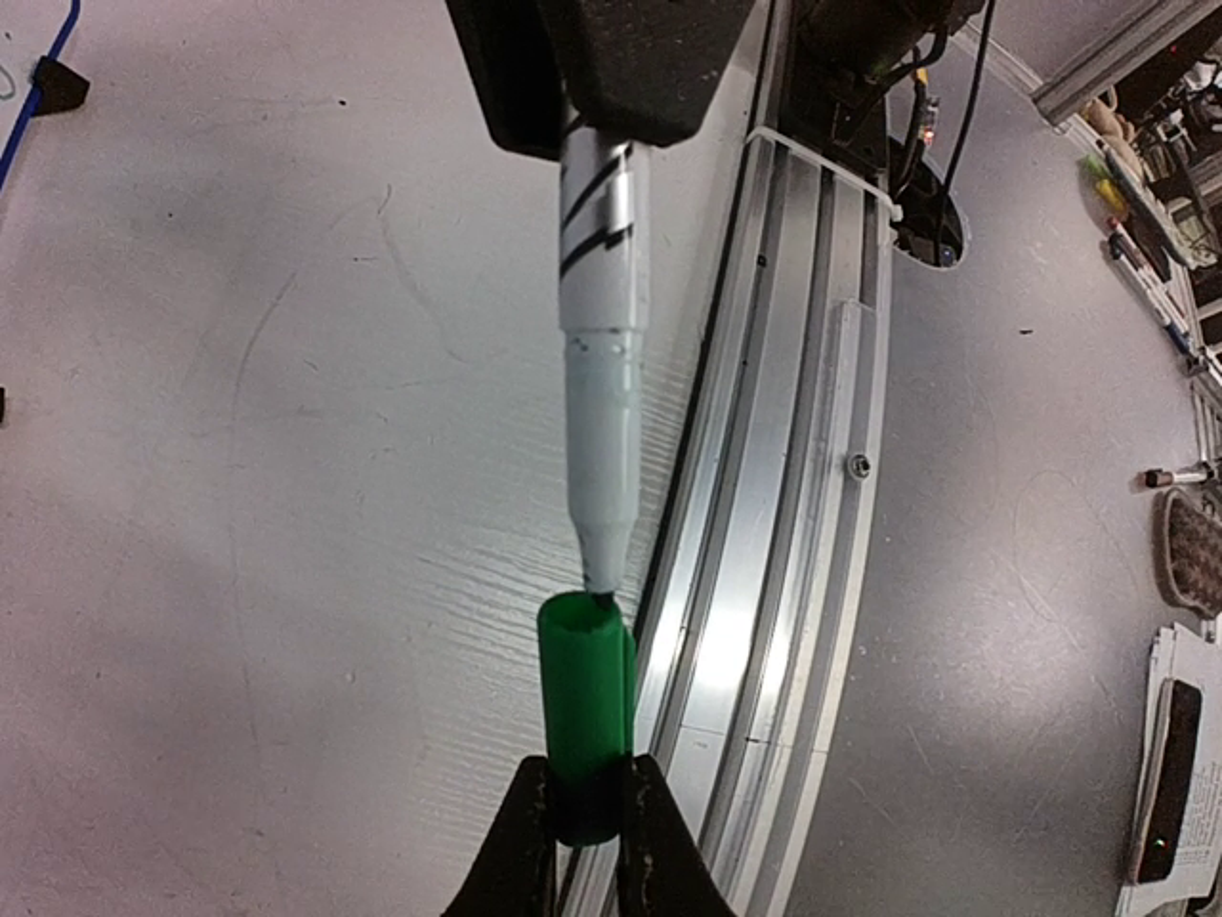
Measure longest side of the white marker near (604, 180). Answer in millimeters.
I'd guess 51 mm.
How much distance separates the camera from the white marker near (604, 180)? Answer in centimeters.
The depth is 6.3 cm.
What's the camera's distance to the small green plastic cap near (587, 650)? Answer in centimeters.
About 7.6 cm.
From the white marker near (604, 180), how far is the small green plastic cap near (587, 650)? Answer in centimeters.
That's roughly 5.4 cm.
